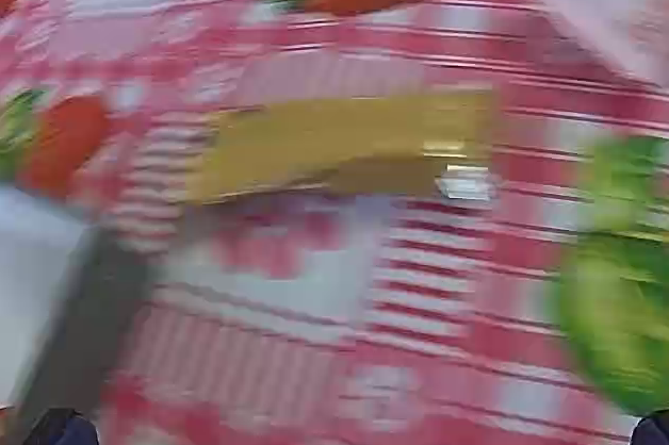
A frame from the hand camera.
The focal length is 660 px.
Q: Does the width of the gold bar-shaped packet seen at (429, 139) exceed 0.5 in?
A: yes
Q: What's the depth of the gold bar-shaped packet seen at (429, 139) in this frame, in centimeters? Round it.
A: 18 cm
